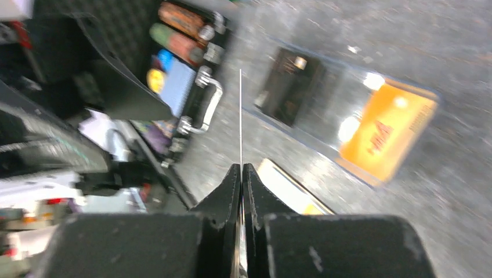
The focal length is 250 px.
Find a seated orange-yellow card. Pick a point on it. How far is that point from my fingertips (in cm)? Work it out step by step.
Where the fingertips would meet: at (242, 168), depth ≈ 14.9 cm
Seated orange-yellow card: at (400, 107), depth ≈ 23.7 cm
Ahead = object depth − fingertip depth = 23.7 − 14.9 = 8.8 cm
Right of the fingertips ≈ 15.0 cm
Down from the fingertips ≈ -4.8 cm
Straight-line distance = √(ahead² + right² + down²) = √(8.8² + 15.0² + (-4.8)²) = 18.0 cm
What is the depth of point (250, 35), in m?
0.40
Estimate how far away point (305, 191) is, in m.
0.33
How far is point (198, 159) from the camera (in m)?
0.48
